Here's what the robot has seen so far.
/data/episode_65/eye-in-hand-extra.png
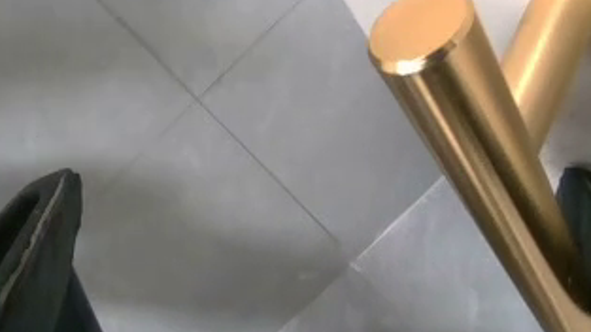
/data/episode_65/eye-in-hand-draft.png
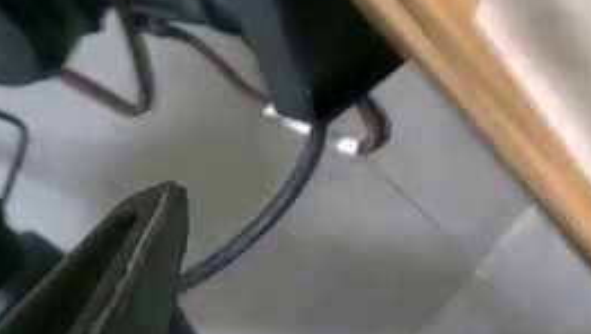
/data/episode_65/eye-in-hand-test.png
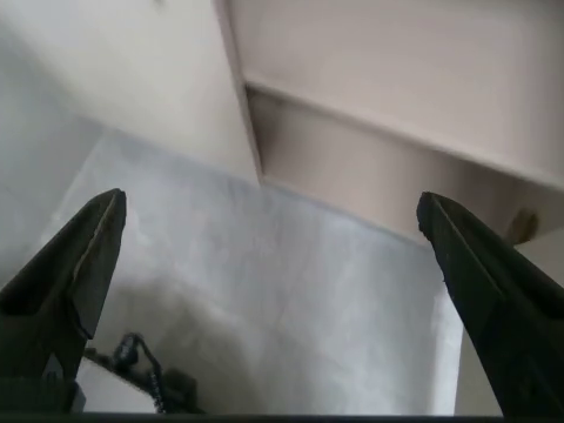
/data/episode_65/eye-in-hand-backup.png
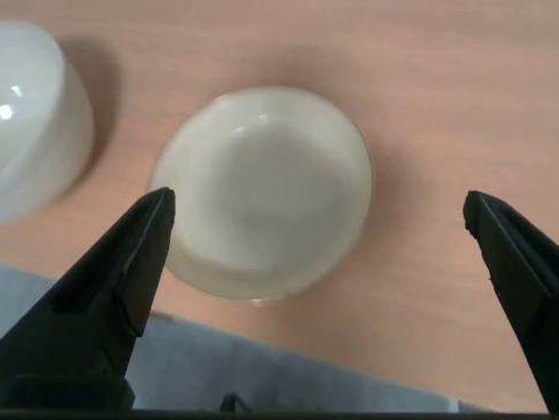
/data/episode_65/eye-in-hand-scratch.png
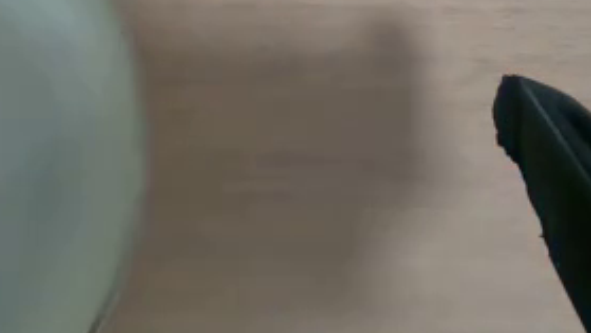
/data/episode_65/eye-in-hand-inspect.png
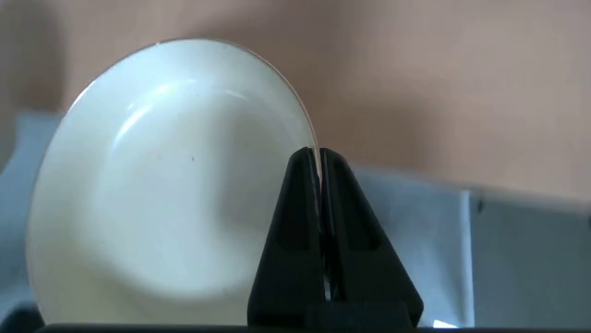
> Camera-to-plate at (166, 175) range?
The camera is 198 mm from the plate at (166, 175).
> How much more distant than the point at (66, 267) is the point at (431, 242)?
701 mm, approximately.
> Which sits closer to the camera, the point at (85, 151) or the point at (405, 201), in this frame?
The point at (85, 151) is the nearer one.
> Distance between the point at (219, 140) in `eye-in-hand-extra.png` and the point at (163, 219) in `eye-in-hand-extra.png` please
~124 mm
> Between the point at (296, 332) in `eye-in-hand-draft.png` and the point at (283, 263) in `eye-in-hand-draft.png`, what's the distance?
107 mm
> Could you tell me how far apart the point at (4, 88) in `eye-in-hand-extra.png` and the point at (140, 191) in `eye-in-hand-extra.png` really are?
191 mm or so.
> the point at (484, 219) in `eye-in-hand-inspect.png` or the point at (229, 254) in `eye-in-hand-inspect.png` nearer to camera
Closer: the point at (229, 254) in `eye-in-hand-inspect.png`
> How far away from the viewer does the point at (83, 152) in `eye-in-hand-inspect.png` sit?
I'd estimate 194 mm.
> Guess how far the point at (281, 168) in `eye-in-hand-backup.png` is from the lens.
I'd say 270 mm.
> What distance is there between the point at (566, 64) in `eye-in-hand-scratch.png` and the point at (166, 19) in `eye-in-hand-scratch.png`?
99 mm or so.
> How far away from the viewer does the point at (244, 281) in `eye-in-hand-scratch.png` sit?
Estimated at 160 mm.
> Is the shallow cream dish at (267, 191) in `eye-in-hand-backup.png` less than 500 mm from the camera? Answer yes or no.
yes
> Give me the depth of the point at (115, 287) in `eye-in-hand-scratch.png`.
It's roughly 156 mm from the lens.
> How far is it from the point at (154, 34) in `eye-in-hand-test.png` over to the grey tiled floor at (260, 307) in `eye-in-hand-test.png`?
544 mm
